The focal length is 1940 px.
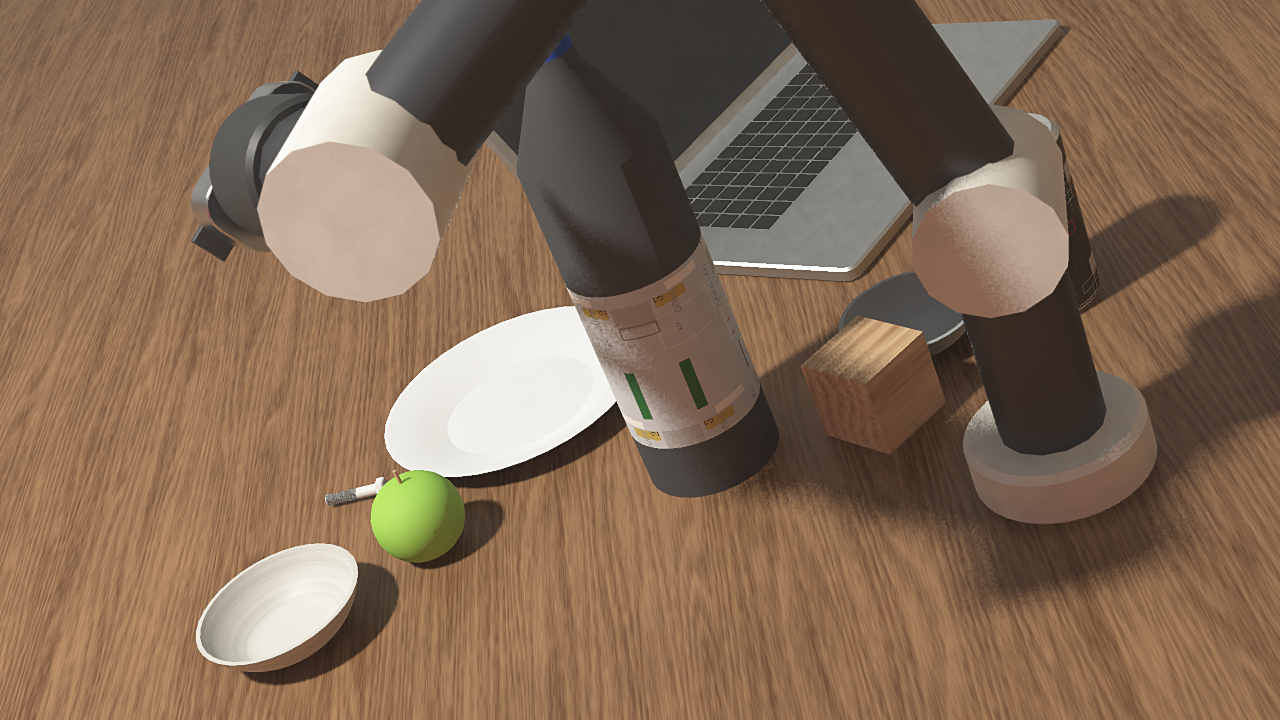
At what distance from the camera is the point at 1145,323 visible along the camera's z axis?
119.8cm

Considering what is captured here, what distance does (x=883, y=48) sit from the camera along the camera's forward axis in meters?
0.946

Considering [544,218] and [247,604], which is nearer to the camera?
[544,218]

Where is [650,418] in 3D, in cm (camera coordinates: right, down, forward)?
(0.6, 3.6, 118.5)

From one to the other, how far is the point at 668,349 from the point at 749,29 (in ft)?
1.906

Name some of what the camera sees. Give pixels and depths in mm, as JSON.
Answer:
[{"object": "cube", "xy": [874, 384], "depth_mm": 1156}, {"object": "bottle", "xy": [642, 279], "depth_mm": 1127}]

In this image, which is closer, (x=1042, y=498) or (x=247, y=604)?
(x=1042, y=498)

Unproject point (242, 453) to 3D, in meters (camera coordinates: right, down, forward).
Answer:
(-0.300, 0.071, 1.463)

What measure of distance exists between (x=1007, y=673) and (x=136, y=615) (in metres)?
0.631

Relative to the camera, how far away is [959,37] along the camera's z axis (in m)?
1.590

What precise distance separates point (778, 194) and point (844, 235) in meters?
0.101

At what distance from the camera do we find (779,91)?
1626mm

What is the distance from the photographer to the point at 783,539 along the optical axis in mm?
1147

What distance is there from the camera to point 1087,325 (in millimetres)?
1217

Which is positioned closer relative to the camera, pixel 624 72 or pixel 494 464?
pixel 494 464

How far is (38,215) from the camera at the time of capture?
2038 millimetres

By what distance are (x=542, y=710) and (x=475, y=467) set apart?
248mm

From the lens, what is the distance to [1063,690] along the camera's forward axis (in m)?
0.969
